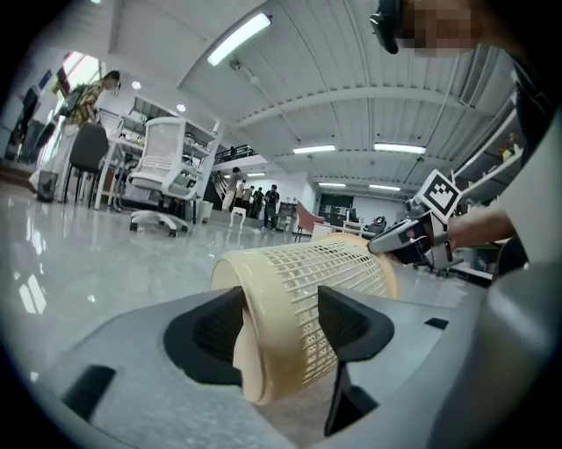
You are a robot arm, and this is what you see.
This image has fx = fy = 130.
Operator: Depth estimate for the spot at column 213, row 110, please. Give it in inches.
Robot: It's 104.4 in away.
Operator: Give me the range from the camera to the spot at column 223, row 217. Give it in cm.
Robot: The depth is 370.9 cm.
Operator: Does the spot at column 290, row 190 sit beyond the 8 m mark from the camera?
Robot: no
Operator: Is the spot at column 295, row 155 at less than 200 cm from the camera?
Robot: no
